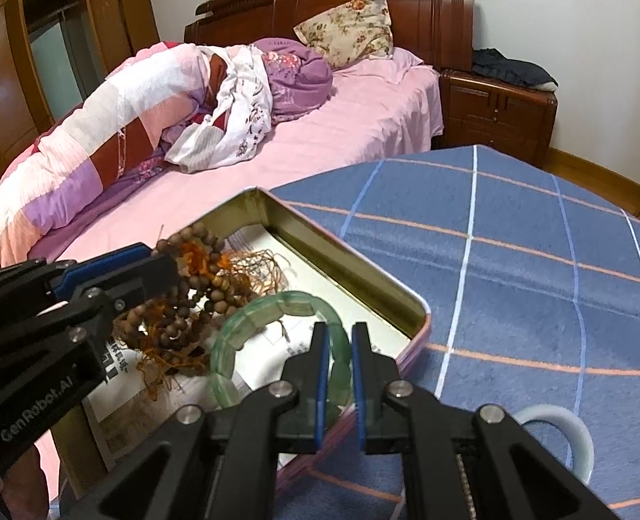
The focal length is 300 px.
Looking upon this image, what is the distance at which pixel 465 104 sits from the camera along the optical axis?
105.7 centimetres

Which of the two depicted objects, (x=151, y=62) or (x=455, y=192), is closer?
(x=455, y=192)

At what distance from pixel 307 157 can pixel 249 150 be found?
0.474 feet

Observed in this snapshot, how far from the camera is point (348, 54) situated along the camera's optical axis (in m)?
1.03

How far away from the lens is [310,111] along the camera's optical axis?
2.691 feet

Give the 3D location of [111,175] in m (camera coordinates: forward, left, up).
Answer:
(0.577, 0.511, 0.201)

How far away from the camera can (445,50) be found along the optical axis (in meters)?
1.01

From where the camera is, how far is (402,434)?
6.4 cm

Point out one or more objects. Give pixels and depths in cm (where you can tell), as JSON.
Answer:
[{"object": "green jade bracelet", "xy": [258, 318]}, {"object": "pale ring", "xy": [572, 430]}, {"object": "green bangle", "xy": [233, 337]}, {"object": "blue checked cloth", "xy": [564, 264], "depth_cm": 16.7}]

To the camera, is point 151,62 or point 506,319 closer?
point 506,319

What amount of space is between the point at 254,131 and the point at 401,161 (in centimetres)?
50.0

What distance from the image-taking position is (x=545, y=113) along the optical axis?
2.787 feet

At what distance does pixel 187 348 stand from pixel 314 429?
11.1cm

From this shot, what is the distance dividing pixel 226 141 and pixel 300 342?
1.959 ft

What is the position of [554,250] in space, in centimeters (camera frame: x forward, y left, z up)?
(17.7, -17.8, 0.7)

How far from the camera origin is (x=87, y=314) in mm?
81

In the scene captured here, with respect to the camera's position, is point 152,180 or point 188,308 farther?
point 152,180

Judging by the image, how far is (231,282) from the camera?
0.523ft
